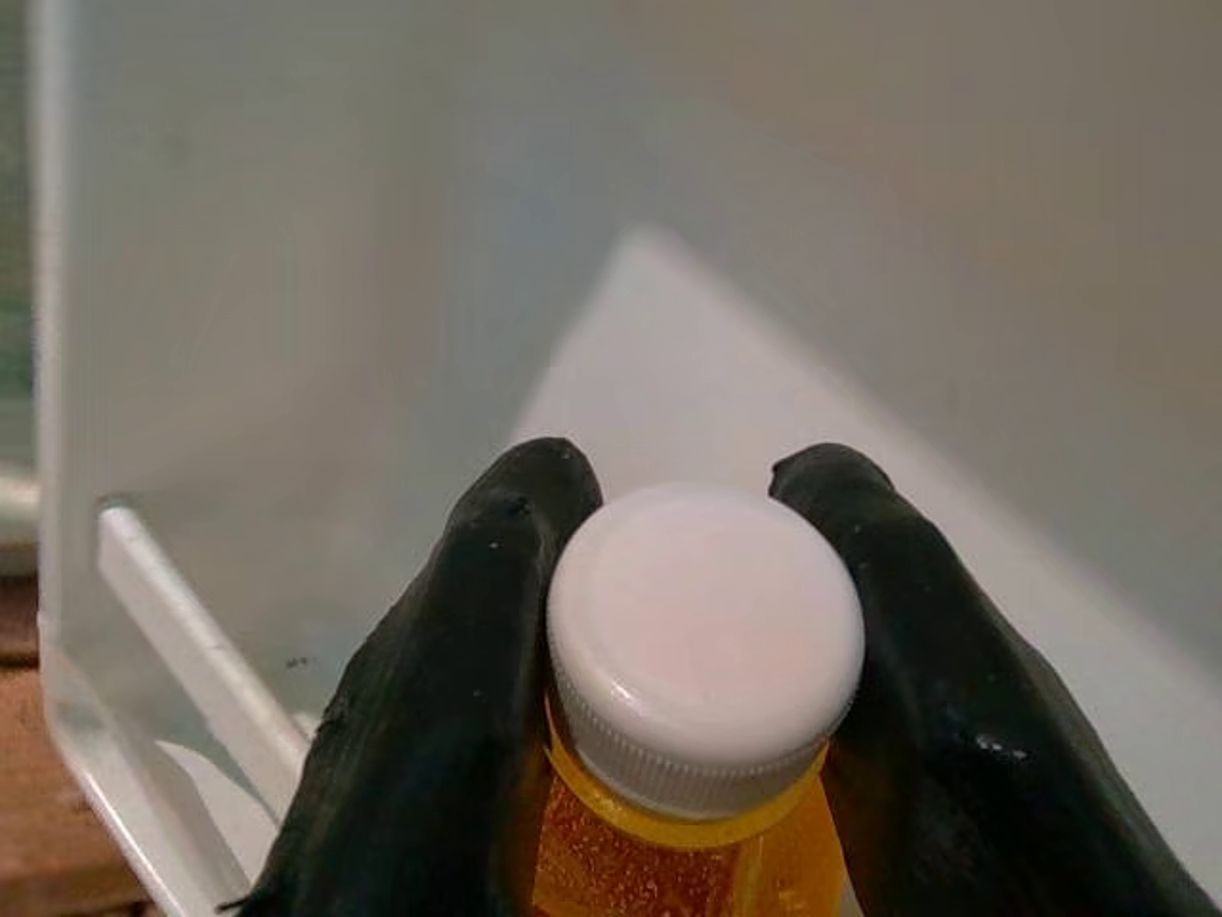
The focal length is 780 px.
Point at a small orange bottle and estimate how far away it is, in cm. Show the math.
Pixel: (707, 644)
Edges: (550, 696), (843, 710)
Span in the image = √((843 − 550)² + (710 − 696)²) = 293 px
Real span ≈ 2.4 cm
Depth = focal length × real span ÷ span in the image = 780 × 2.4 ÷ 293 = 6.4 cm
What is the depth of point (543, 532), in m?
0.07
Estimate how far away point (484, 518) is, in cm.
7.4
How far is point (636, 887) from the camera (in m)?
0.07
